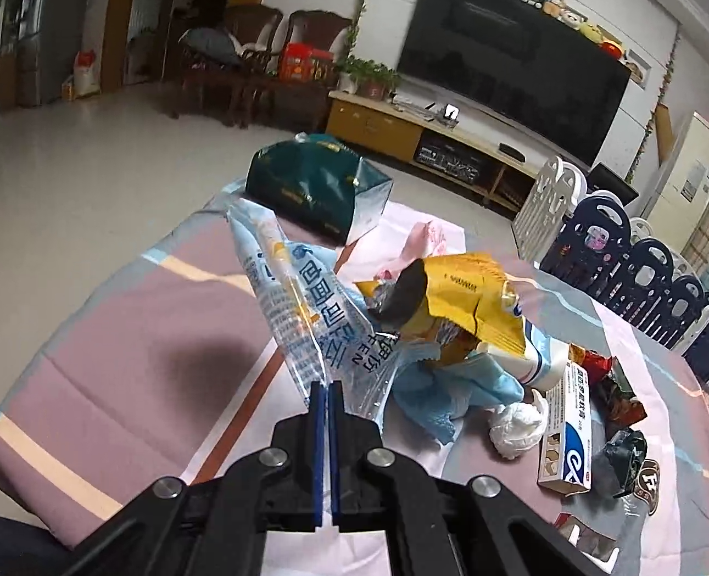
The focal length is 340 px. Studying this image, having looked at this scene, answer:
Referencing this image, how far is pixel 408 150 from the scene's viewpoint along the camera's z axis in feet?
6.88

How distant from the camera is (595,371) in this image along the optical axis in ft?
0.99

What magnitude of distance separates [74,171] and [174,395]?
187.3 centimetres

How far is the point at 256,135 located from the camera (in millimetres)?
2103

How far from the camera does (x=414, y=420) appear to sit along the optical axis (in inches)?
8.82

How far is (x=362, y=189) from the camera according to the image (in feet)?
1.19

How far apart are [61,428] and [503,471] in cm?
31.9

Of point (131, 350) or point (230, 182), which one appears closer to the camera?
point (131, 350)

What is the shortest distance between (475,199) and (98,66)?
13.570 ft

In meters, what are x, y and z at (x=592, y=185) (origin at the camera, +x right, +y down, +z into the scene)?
(1.880, -0.822, 2.076)

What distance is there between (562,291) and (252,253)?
509mm

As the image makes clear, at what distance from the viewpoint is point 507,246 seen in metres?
1.83

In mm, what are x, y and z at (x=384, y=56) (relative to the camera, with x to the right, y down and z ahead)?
(266, -1754, 2114)

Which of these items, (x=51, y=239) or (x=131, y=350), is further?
(x=51, y=239)

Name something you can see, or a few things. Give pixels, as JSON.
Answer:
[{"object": "clear blue-printed plastic wrapper", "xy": [304, 306]}]

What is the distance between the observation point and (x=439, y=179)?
2254 millimetres

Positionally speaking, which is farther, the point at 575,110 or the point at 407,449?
the point at 575,110

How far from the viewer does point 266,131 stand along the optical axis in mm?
2207
